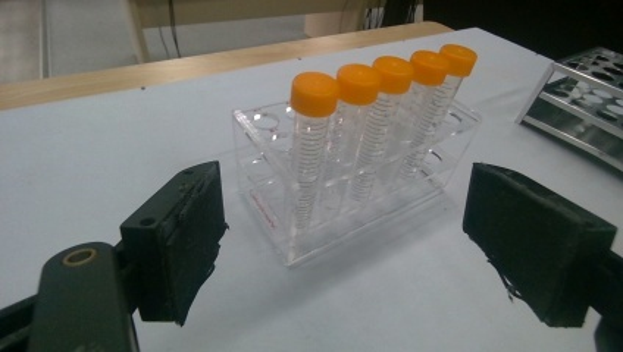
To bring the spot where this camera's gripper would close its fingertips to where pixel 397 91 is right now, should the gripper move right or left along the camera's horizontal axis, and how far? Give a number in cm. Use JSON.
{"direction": "right", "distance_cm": 3.2}

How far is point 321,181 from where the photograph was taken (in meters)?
0.173

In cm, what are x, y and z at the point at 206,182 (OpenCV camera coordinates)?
(-2.8, 0.2, 8.5)

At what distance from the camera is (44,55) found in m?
1.802

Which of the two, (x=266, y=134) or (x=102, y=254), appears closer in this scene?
(x=102, y=254)

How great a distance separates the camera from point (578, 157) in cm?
32.6

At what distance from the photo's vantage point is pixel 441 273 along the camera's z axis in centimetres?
21.4

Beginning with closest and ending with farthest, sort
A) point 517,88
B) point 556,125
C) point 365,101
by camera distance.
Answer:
1. point 365,101
2. point 556,125
3. point 517,88

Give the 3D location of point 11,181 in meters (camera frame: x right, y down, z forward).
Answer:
(-0.225, 0.004, 0.237)

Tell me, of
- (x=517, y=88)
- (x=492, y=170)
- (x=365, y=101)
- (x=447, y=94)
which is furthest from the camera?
(x=517, y=88)

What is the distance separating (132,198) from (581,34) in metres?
1.241

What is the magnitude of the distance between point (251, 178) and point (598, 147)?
33.5cm

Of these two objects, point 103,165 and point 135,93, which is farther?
point 135,93

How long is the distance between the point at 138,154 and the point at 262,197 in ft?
0.438

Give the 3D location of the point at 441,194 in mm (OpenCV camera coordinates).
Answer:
(110, 15, 269)

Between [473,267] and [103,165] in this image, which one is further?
[103,165]

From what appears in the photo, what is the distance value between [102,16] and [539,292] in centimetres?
298.4

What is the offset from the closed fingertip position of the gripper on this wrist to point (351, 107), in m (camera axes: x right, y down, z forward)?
(0.010, -0.036, 0.049)

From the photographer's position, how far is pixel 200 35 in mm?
2199

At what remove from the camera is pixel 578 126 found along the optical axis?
1.078ft

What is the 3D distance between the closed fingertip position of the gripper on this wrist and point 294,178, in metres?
0.054

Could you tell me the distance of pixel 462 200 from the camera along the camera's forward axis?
0.267m

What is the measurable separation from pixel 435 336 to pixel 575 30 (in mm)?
1170

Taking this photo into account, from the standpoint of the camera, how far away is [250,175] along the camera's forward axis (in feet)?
0.713

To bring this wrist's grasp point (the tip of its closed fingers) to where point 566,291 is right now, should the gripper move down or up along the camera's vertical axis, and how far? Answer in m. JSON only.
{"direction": "down", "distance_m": 0.023}

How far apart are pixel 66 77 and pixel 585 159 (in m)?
0.595

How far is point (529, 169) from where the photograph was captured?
1.004 feet
